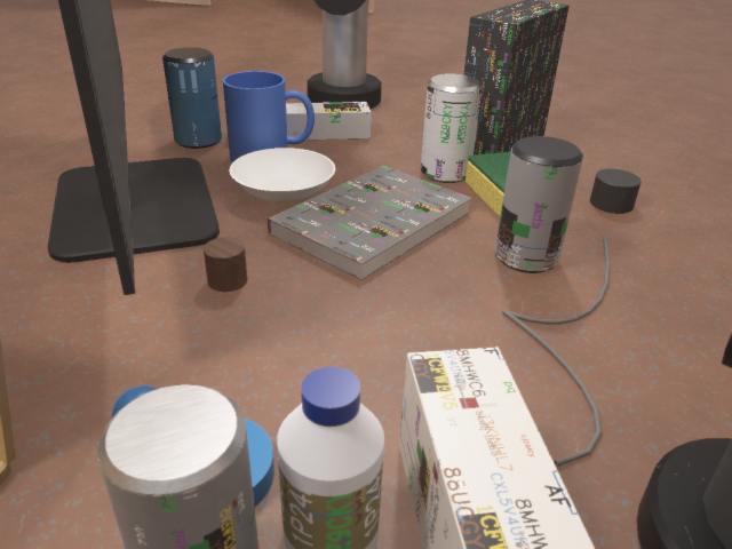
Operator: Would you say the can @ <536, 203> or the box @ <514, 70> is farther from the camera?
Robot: the box
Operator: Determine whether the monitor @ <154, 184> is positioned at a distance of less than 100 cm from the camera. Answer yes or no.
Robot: yes
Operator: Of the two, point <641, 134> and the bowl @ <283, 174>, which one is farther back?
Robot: point <641, 134>
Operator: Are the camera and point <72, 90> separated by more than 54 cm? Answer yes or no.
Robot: yes
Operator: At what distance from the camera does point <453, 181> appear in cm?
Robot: 80.4 cm
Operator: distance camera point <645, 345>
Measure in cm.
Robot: 54.5 cm
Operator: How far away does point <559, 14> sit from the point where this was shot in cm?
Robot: 83.1 cm
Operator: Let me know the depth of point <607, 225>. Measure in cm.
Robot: 72.6 cm
